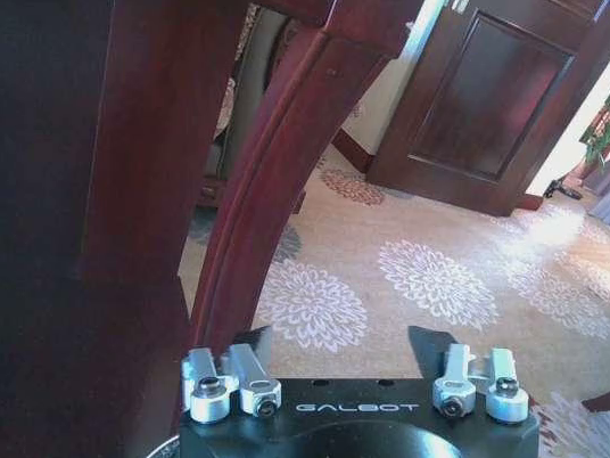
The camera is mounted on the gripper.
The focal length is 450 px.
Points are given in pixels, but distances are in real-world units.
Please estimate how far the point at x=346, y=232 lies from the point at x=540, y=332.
0.72 meters
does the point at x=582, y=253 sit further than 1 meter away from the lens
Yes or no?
Yes
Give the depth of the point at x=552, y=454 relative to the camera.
0.98 meters
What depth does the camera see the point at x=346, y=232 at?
1.53 meters
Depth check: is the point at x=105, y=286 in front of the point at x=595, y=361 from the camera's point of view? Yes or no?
Yes
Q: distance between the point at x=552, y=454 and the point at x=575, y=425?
0.16 meters
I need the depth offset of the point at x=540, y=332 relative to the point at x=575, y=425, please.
0.34 meters
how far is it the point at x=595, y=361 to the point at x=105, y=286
1.47 meters
